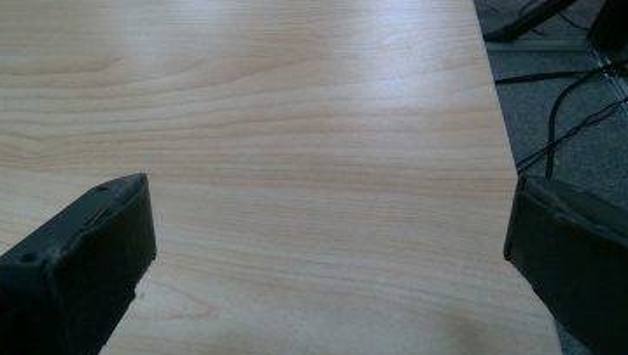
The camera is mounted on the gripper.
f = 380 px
[request] Tell me the distance between the camera and the point at (x=362, y=319).
[reply] 11.8 centimetres
[request] hey which is further back, the point at (x=536, y=229) or the point at (x=317, y=63)
[reply] the point at (x=317, y=63)
[request] How far away from the viewer does the point at (x=588, y=266) sit?
[reply] 7.0 centimetres
